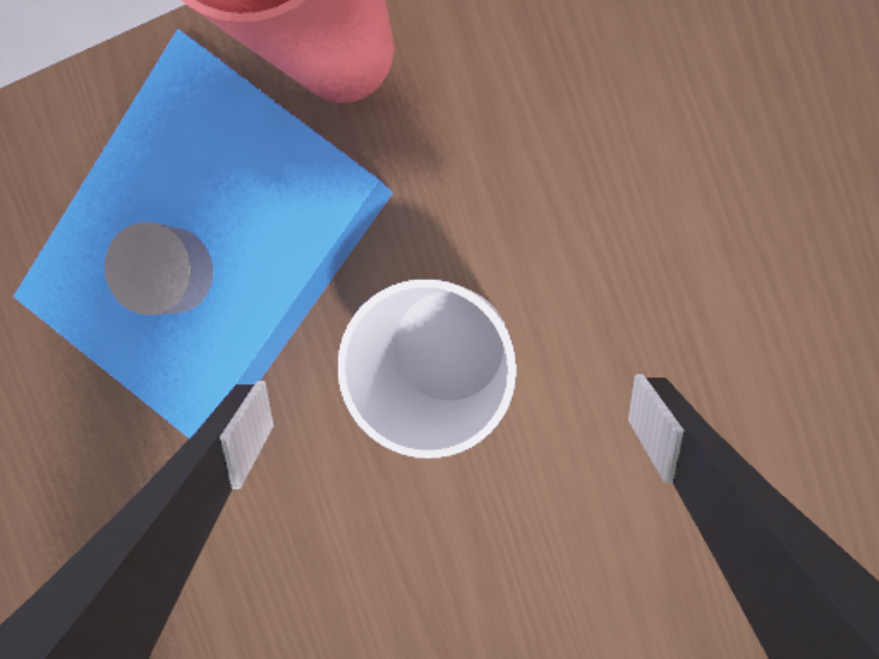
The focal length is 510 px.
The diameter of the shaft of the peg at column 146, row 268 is 0.047 meters.
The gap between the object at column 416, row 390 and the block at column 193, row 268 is 0.045 meters.
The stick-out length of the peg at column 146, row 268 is 0.021 meters.
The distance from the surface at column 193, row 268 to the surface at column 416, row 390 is 0.136 meters.
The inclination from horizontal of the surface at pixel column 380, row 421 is 89 degrees.
